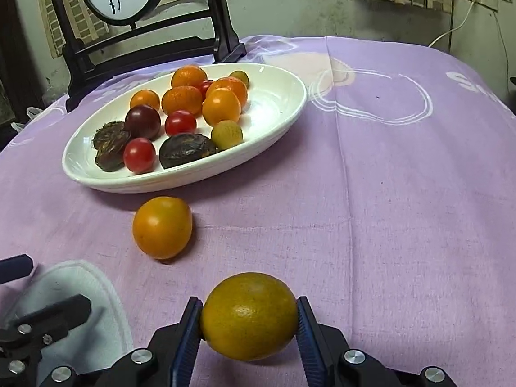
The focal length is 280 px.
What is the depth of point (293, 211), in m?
0.181
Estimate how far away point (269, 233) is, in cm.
17.3
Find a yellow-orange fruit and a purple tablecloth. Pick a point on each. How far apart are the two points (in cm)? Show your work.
Yellow-orange fruit: at (249, 317), depth ≈ 9.9 cm
Purple tablecloth: at (405, 220), depth ≈ 15.8 cm
Difference across the image ≈ 10.8 cm
Depth difference = 15.8 − 9.9 = 5.9 cm
Total distance = √(difference across the image² + depth difference²) = √(10.8² + 5.9²) = 12.3 cm
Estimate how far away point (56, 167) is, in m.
0.286
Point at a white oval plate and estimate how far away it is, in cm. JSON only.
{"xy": [275, 108], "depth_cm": 26.3}
